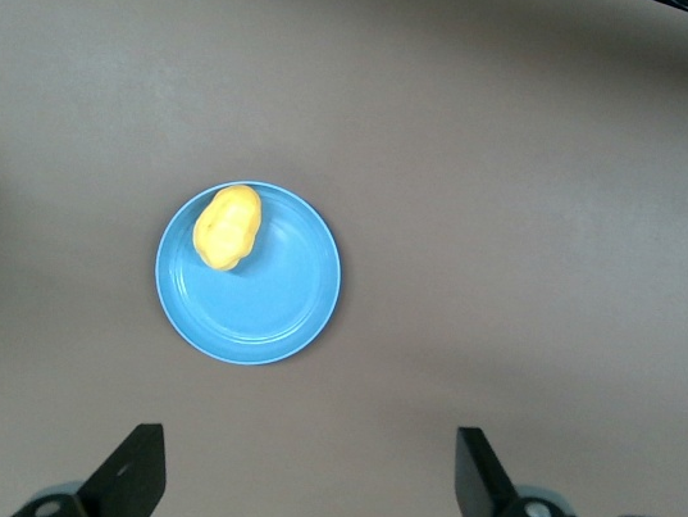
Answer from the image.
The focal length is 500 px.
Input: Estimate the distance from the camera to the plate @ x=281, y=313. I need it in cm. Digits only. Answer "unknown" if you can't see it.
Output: 54.7
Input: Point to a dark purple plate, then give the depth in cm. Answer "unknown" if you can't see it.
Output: unknown
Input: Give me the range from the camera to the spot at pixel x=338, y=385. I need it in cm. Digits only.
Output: 56.3
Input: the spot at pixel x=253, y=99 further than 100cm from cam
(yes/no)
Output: No
